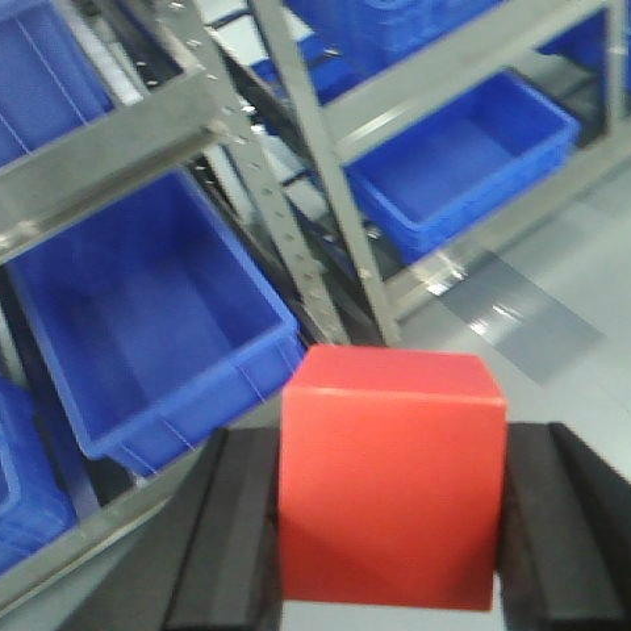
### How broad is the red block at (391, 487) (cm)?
3.4 centimeters

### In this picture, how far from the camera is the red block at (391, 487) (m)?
0.099 meters

